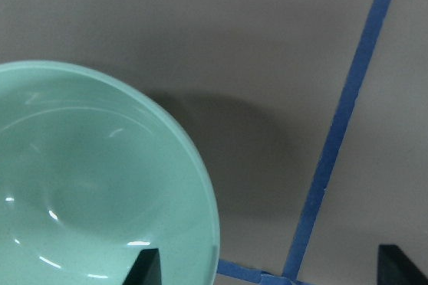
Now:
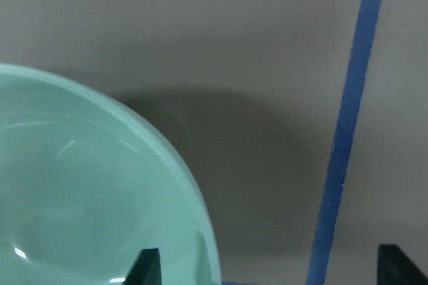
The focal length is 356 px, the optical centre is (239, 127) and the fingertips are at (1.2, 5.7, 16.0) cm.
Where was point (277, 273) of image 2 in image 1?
[261, 256]
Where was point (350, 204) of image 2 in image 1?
[330, 204]
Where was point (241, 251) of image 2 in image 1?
[231, 234]
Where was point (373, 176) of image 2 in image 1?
[355, 181]
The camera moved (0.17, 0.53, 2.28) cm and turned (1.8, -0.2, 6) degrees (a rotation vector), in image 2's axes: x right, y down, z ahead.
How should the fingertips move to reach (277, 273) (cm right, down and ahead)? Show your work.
In image 1: (261, 256)
Lens distortion: small
Corrected for the turn = (261, 256) rotated by (-1.8, 0.2, -6) degrees = (277, 266)
Parallax in y = 266 - 273 = -7 px, too small to triangulate
Estimated depth ≈ 19.1 cm
Right of the camera = (x - centre x) × depth / focal length = (277 - 239) × 19.1 / 356 = 2.0 cm
Down from the camera = (y - centre y) × depth / focal length = (273 - 127) × 19.1 / 356 = 7.8 cm
From the fingertips = (right, down, depth) - fingertips = (2.0, 7.8, 19.1) - (1.2, 5.7, 16.0) = (0.8, 2.1, 3.1) cm
Would the fingertips close on that exact spot? no
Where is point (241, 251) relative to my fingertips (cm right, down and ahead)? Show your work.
In image 1: (231, 234)
Lens distortion: small
Corrected for the turn = (231, 234) rotated by (-1.8, 0.2, -6) degrees = (244, 246)
Parallax in y = 246 - 251 = -5 px, too small to triangulate
Estimated depth ≈ 18.9 cm
Right of the camera = (x - centre x) × depth / focal length = (241 - 239) × 18.9 / 356 = 0.1 cm
Down from the camera = (y - centre y) × depth / focal length = (251 - 127) × 18.9 / 356 = 6.6 cm
From the fingertips = (right, down, depth) - fingertips = (0.1, 6.6, 18.9) - (1.2, 5.7, 16.0) = (-1.1, 0.9, 2.9) cm
Would the fingertips close on that exact spot? no
